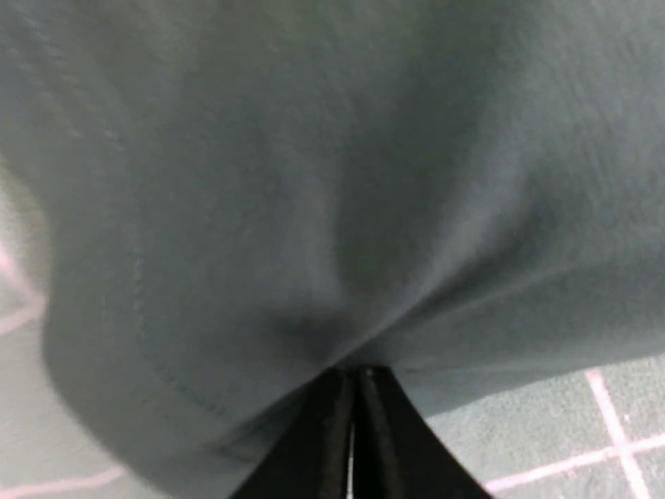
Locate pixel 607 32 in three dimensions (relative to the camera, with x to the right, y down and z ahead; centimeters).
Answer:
(4.0, -3.2, 9.2)

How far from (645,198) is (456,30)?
1.61 inches

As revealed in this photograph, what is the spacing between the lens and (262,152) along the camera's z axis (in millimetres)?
105

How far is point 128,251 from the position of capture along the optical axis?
0.115 meters

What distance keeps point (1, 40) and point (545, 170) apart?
0.090 meters

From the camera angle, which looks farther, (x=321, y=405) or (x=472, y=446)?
(x=472, y=446)

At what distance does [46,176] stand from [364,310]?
2.40 inches

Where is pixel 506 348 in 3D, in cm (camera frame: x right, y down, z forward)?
(3.2, 1.8, 11.4)

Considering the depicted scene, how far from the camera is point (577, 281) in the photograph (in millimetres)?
108

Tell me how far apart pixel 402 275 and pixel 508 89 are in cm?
3.5

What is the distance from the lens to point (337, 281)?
11.2 cm

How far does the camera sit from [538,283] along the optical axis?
0.358 ft

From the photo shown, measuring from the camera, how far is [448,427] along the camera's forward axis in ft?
0.409

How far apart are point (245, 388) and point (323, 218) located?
40 mm

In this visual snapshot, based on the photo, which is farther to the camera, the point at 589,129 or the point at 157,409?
the point at 157,409

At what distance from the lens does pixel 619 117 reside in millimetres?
97

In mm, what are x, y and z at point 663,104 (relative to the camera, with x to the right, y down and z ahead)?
(50, -22, 95)

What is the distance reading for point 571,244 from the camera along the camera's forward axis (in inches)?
4.14

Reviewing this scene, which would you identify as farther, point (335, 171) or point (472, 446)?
point (472, 446)

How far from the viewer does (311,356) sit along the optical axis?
0.390ft

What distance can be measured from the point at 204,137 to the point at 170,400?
5.5 centimetres
